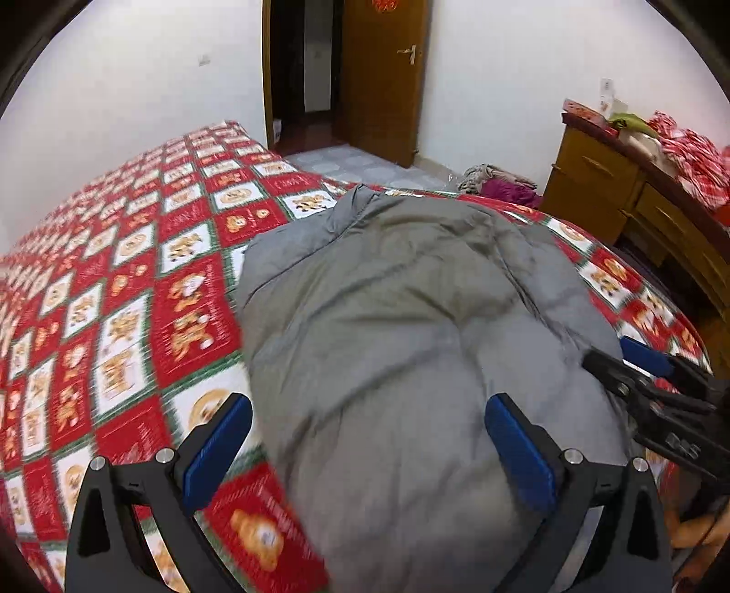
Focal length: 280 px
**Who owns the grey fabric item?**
I can't tell from the photo who owns it.

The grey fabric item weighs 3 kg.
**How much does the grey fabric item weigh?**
3 kg

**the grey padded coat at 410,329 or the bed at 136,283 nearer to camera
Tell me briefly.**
The grey padded coat is nearer the lens.

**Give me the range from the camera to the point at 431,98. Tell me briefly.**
Somewhere near 152.2 cm.

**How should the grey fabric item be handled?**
Grip its edges gently and move it slowly so it doesn't snag or bunch up.

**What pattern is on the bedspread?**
It has a checkered pattern of red and white squares with small cartoon-like figures.

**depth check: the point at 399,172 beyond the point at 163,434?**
yes

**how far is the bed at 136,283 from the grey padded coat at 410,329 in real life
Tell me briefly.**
34.8 cm

